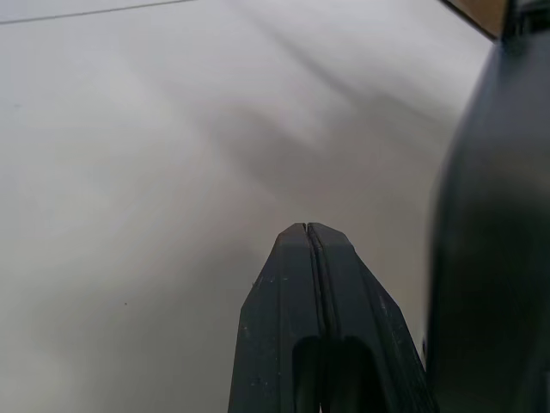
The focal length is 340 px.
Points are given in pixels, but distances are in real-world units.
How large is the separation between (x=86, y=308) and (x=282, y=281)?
0.188 feet

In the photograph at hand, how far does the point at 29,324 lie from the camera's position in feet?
0.271

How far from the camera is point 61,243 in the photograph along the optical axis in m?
0.097

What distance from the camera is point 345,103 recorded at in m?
0.186

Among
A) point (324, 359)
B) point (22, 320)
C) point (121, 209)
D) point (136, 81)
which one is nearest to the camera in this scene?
point (324, 359)

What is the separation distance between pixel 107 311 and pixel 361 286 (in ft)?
0.221

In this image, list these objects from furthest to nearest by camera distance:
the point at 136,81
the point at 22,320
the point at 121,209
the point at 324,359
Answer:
the point at 136,81
the point at 121,209
the point at 22,320
the point at 324,359

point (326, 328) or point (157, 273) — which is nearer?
point (326, 328)

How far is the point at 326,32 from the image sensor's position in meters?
0.227

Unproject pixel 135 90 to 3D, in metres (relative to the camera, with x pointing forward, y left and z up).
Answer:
(0.140, 0.059, 0.049)

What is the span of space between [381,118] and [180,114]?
0.365 ft

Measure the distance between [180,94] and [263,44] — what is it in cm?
7.2

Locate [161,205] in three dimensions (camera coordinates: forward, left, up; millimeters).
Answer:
(115, 39, 1)

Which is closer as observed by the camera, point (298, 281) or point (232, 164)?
point (298, 281)

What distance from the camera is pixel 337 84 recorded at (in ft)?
0.634

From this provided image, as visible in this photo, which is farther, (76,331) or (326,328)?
(76,331)

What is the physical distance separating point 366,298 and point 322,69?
0.166 metres

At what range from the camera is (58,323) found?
0.278ft

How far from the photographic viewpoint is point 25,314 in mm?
84

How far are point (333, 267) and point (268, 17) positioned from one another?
0.644 ft

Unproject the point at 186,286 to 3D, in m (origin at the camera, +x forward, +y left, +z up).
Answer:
(0.100, 0.027, -0.023)

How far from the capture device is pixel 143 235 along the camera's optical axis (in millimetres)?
107

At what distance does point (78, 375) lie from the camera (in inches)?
3.14
